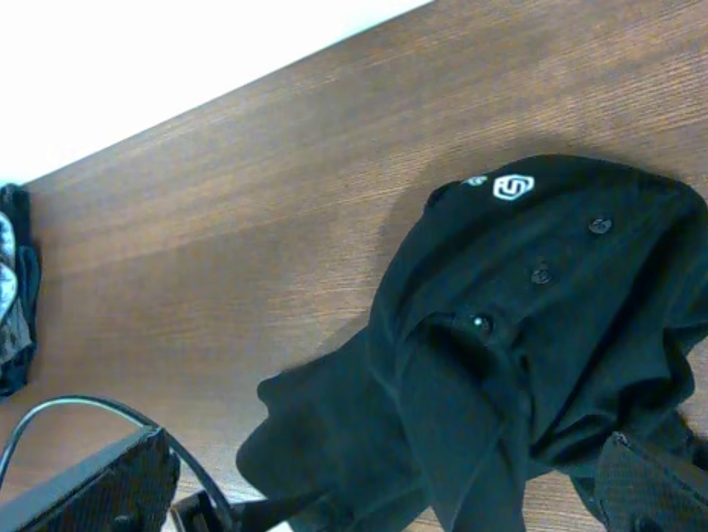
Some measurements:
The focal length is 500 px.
Would the small white label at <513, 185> be too far away for the gripper fingertips to reach if they can move at most 4 inches in a straight line? Yes or no? yes
Image question: is the small white label up or down from the black garment at <544, 313>? up
in the photo, which way should the gripper shift sideways to get out of the way of the black garment at <544, 313>? left
